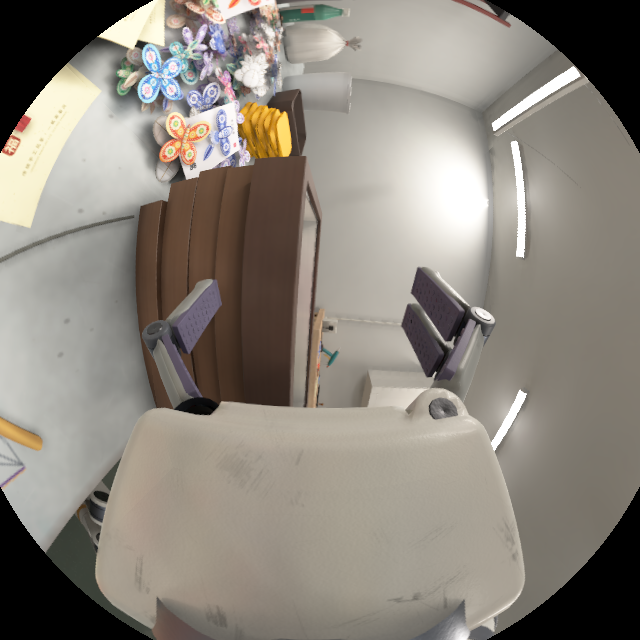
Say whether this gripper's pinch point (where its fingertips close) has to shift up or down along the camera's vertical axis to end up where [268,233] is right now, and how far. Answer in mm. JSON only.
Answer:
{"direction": "up", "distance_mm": 47}

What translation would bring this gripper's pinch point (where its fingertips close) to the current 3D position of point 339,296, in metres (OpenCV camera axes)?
(0.184, -0.202, 1.876)

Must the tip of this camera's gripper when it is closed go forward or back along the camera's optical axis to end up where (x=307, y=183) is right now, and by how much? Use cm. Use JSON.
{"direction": "forward", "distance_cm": 2.6}

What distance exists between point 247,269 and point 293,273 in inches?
1.41

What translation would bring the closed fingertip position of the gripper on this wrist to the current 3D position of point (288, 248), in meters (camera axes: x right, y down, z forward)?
(-0.019, -0.035, 0.019)

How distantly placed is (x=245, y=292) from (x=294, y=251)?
48 millimetres

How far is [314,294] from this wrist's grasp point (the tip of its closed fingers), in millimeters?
191

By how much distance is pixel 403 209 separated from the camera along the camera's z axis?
1.725 meters

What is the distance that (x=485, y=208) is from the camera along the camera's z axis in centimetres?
160.1

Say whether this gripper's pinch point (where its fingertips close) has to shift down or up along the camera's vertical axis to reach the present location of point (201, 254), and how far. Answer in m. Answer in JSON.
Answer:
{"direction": "up", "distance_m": 0.051}

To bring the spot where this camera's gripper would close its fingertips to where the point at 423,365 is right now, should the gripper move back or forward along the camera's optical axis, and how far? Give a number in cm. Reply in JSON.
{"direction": "back", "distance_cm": 1.9}

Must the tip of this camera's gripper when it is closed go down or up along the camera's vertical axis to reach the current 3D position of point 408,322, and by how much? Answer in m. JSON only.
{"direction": "down", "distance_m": 0.018}

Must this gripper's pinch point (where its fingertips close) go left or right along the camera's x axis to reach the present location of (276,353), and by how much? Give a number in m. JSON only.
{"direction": "left", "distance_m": 0.031}

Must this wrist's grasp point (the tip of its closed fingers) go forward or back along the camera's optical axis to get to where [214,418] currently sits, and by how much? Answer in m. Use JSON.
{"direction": "back", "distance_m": 0.091}

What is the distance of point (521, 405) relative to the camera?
3.659 ft

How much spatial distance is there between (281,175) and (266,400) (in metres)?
0.184

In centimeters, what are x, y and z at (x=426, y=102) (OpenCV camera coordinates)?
(116.3, -237.6, 130.0)

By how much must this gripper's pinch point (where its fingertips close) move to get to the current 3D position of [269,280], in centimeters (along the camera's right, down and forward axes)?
(-3.4, -1.3, 2.5)

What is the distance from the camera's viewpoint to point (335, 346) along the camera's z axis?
2.147 metres

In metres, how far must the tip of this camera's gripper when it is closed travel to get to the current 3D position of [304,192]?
0.082
